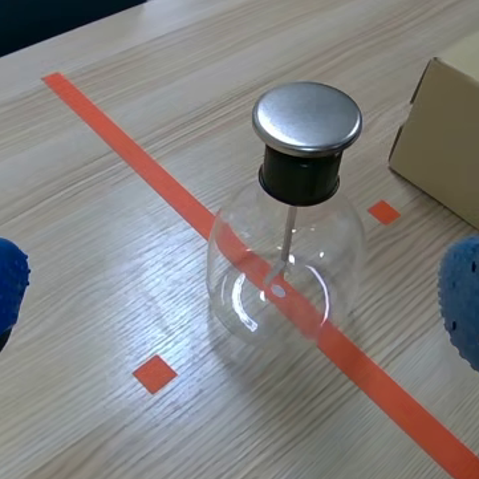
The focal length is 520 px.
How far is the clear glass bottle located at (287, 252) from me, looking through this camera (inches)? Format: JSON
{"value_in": 10.7}
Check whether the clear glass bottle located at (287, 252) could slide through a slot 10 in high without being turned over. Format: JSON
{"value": true}
